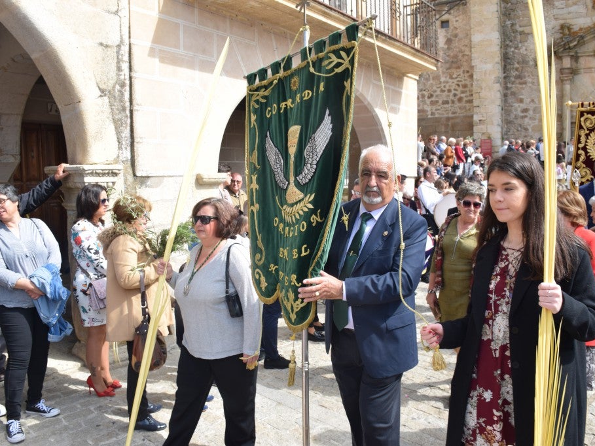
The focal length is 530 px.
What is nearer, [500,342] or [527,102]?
[500,342]

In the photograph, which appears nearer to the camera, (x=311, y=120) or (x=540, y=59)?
(x=540, y=59)

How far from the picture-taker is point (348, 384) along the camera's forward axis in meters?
2.76

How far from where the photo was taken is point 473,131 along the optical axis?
20.5 metres

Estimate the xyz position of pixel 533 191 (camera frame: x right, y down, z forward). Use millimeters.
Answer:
(943, -127, 2094)

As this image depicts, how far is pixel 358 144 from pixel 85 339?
6.16m

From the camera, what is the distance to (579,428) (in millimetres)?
2096

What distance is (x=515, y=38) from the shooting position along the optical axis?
66.3 ft

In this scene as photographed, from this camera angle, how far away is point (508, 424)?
2.24 meters

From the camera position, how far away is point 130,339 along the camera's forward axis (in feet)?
12.6

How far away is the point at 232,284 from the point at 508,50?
20492 mm

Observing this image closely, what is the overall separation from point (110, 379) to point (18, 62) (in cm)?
406

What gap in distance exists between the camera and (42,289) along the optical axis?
3.85 m

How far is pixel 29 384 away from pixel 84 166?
1.96 metres

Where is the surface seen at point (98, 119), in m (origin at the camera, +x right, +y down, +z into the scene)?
(-1.92, -1.00, 5.11)

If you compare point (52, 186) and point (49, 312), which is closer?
point (49, 312)

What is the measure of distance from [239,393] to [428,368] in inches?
97.7

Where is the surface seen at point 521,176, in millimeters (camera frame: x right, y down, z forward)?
(885, -185, 2070)

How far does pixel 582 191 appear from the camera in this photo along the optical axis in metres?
6.57

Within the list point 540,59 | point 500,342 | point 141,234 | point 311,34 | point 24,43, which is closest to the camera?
point 540,59

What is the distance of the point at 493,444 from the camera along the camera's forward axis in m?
2.26

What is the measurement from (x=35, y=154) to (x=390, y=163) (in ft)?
19.9

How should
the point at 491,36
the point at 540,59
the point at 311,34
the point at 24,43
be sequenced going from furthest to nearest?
the point at 491,36 > the point at 311,34 > the point at 24,43 > the point at 540,59
